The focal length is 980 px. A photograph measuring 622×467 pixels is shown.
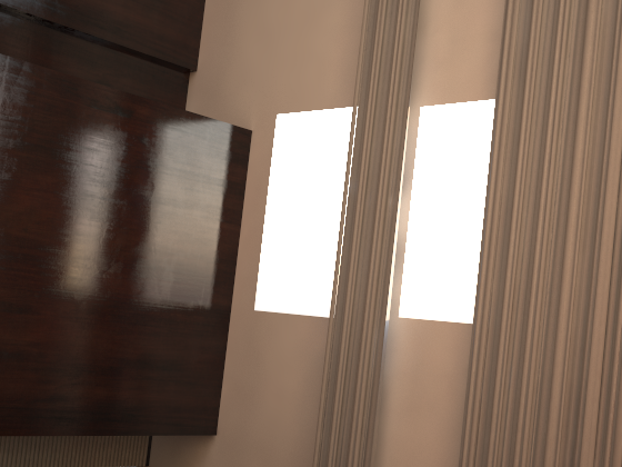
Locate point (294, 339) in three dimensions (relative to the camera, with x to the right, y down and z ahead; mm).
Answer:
(-87, 576, 5331)

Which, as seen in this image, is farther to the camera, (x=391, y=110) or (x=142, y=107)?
(x=142, y=107)

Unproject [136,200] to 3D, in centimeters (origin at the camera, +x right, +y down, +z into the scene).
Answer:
(-92, -17, 524)

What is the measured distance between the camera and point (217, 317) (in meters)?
5.65

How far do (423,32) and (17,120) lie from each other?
2044 mm

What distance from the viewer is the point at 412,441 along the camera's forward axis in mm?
4679

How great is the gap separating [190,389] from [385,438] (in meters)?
1.28

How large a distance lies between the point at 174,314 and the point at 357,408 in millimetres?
1224

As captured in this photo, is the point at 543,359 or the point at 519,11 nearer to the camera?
the point at 543,359

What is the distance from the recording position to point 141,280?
17.3 ft

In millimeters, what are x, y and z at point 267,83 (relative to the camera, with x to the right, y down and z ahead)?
(-255, -871, 5796)

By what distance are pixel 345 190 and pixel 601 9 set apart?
5.12ft

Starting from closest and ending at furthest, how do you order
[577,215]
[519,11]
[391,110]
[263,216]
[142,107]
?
[577,215] → [519,11] → [391,110] → [142,107] → [263,216]

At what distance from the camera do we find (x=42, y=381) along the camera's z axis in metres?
4.86

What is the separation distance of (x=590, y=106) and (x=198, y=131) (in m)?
2.28

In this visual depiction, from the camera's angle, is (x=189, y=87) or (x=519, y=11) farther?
(x=189, y=87)

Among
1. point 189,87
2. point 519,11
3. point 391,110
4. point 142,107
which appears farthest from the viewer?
point 189,87

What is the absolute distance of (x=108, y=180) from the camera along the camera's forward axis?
5.12 metres

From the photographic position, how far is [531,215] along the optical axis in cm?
435

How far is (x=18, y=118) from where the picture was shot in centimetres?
476

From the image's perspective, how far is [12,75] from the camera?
4.74 m

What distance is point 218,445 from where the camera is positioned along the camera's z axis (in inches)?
222

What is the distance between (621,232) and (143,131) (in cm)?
256
